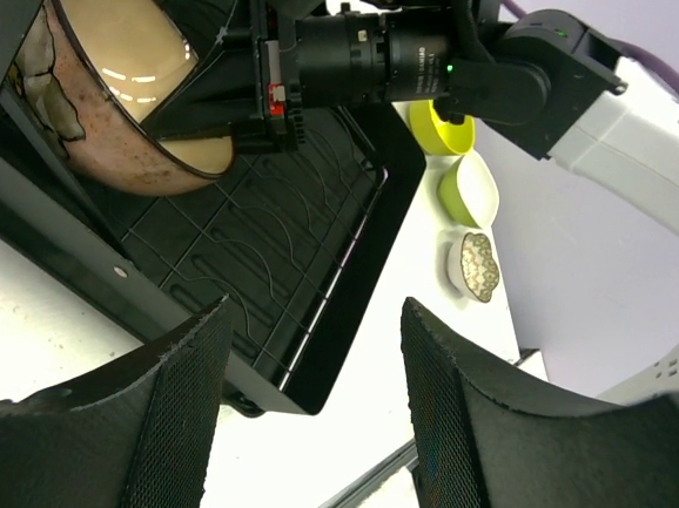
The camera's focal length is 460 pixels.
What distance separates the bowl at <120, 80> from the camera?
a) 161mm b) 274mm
b
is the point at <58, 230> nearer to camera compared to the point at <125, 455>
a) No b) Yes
a
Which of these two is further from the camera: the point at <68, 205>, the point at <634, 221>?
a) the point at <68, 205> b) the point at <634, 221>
b
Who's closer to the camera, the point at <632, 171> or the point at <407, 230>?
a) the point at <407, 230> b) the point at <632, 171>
b
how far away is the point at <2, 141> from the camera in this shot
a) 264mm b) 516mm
a
